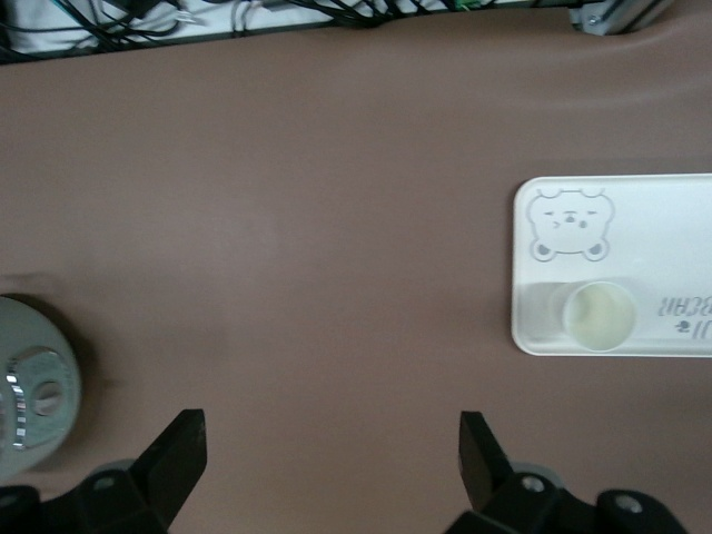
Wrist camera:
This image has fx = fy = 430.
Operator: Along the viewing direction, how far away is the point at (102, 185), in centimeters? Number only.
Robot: 59.1
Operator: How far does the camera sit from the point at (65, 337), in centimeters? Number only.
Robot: 61.4
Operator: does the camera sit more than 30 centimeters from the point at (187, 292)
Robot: Yes.
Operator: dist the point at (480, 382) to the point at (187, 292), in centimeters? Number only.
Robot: 41.1
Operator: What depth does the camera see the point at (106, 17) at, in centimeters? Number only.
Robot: 57.5
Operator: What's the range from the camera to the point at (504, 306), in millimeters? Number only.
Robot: 548
